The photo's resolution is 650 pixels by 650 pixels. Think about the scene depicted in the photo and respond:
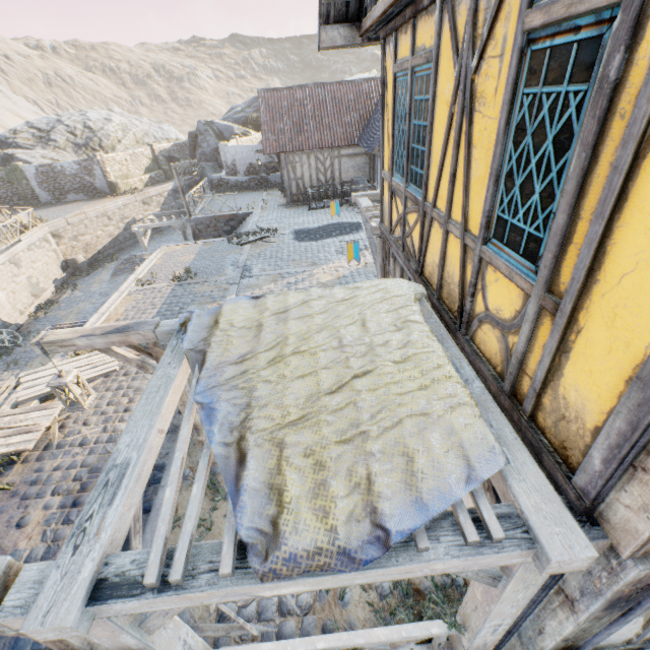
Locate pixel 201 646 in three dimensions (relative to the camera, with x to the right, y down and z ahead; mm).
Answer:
(-1158, 3015, 3049)

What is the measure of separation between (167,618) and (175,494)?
784 millimetres

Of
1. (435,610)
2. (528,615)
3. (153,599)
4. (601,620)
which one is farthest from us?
(435,610)

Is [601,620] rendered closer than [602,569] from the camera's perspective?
No

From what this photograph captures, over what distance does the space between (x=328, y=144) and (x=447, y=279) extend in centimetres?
1801

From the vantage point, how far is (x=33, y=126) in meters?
33.3

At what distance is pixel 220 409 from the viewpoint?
105 inches

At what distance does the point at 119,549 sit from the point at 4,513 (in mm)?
5403

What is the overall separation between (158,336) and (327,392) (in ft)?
8.38

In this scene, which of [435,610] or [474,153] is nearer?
[474,153]

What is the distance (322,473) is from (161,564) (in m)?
1.05

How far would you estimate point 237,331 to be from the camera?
361 cm

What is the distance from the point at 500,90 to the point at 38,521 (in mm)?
8090

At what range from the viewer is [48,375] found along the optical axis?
795cm

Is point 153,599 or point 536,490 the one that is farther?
point 536,490

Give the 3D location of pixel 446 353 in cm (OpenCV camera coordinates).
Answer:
(116, 28, 312)

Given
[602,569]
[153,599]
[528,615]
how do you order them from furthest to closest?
[528,615]
[602,569]
[153,599]

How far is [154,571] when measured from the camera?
6.00ft

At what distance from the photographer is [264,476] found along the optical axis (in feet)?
7.16

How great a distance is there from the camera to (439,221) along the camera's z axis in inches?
138

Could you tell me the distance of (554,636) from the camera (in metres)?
2.50

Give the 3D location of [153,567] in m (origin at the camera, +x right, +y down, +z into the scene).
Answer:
(-0.97, 1.38, 1.85)

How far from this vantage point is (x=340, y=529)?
1.86m
